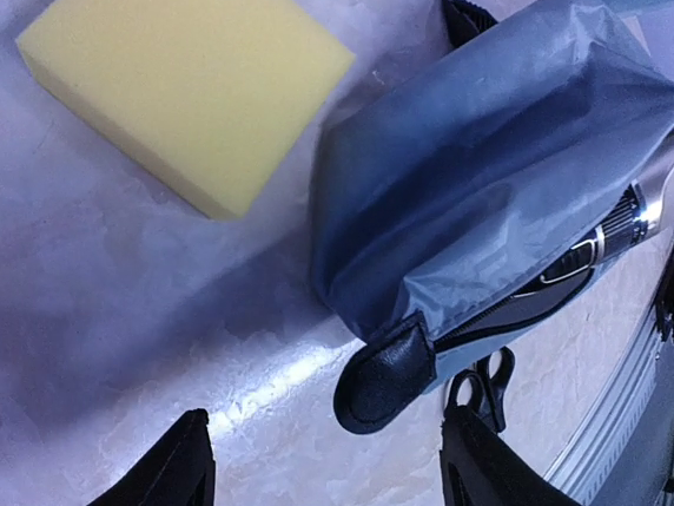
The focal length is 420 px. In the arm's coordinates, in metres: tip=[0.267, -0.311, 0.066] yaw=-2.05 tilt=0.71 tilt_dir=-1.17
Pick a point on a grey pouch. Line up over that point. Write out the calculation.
Grey pouch: at (468, 178)
Spot straight below the gripper: (251, 373)
Offset right in the picture ≈ 0.067 m
Offset up in the picture ≈ 0.069 m
Picture right, in the arm's axes = (cos(yaw), sin(yaw)) = (cos(-2.05), sin(-2.05)) = (-0.461, -0.887)
Picture up, in the arm's axes = (-sin(yaw), cos(yaw)) = (0.887, -0.461)
Move = offset right × picture right + offset up × picture up = 0.067 × (-0.461, -0.887) + 0.069 × (0.887, -0.461) = (0.030, -0.091) m
Target = tip + move = (0.267, -0.311) + (0.030, -0.091) = (0.297, -0.402) m
Length of the move = √(0.030² + (-0.091)²) = 0.096 m
Lined up before the move (within 0.02 m)? 0.096 ≥ 0.02, so no
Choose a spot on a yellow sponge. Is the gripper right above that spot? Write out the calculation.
Yellow sponge: at (174, 48)
Spot straight below the gripper: (251, 373)
Offset right in the picture ≈ -0.033 m
Offset up in the picture ≈ 0.101 m
Picture right, in the arm's axes = (cos(yaw), sin(yaw)) = (cos(-2.05), sin(-2.05)) = (-0.461, -0.887)
Picture up, in the arm's axes = (-sin(yaw), cos(yaw)) = (0.887, -0.461)
Move = offset right × picture right + offset up × picture up = -0.033 × (-0.461, -0.887) + 0.101 × (0.887, -0.461) = (0.105, -0.017) m
Target = tip + move = (0.267, -0.311) + (0.105, -0.017) = (0.372, -0.328) m
Length of the move = √(0.105² + (-0.017)²) = 0.106 m
Lined up (within 0.02 m)? 0.106 ≥ 0.02, so no
